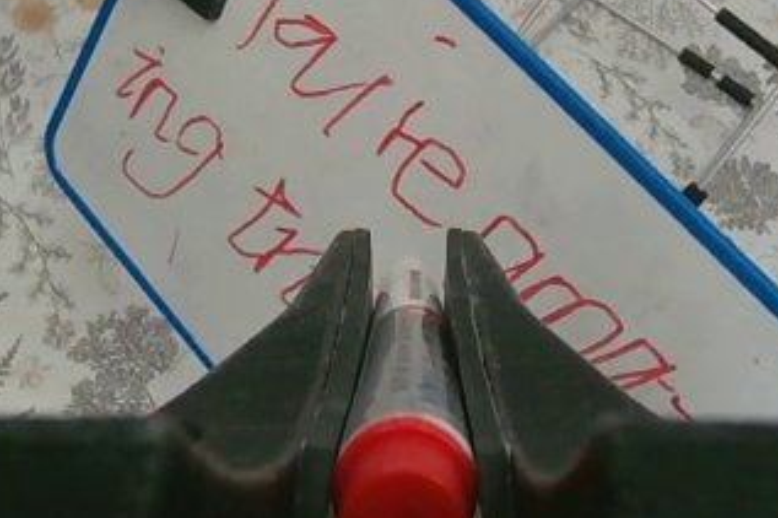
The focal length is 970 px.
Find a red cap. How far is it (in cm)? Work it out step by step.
Pixel: (403, 475)
Endpoints: (334, 490), (472, 513)
Span in pixels = √((472 - 334)² + (513 - 490)²) = 140 px
Actual span ≈ 1.0 cm
Distance = focal length × actual span / span in pixels = 970 × 1.0 / 140 = 6.9 cm
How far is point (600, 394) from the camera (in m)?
0.089
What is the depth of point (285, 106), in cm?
36.1
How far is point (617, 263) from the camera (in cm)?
30.2
